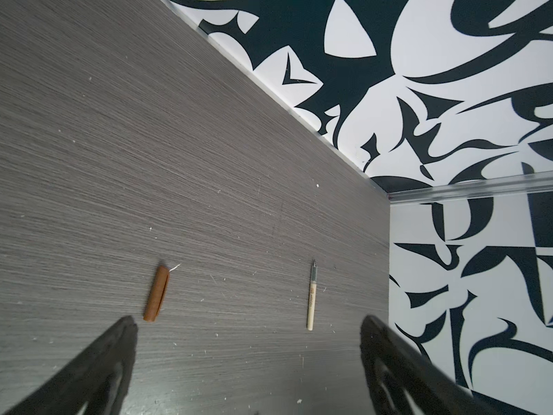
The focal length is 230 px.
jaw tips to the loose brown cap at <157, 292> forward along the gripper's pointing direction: 13.6 cm
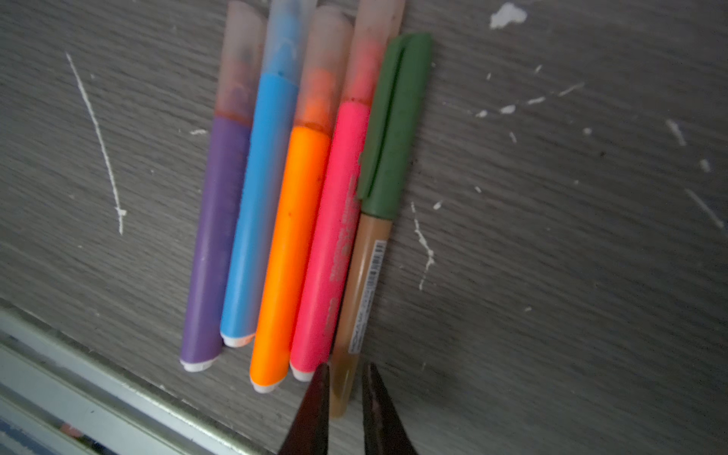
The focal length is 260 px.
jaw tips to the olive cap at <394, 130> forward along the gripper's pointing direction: 2.3 cm
